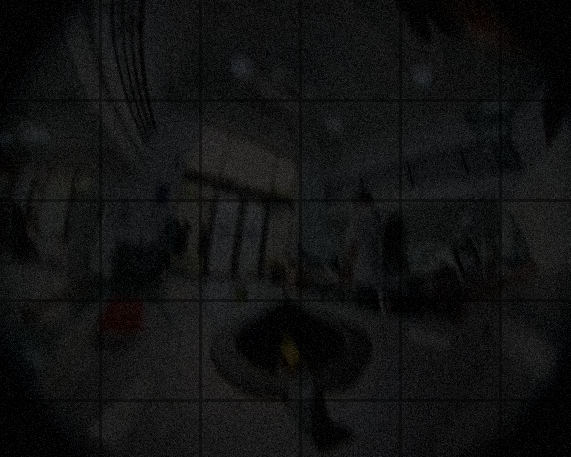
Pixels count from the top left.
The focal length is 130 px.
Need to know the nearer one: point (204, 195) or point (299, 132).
point (204, 195)
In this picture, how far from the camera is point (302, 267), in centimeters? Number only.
405
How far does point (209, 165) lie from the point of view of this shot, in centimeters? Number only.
335
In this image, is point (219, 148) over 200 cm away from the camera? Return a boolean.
True
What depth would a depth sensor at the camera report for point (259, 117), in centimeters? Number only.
345
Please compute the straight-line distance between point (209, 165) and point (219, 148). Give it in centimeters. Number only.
69
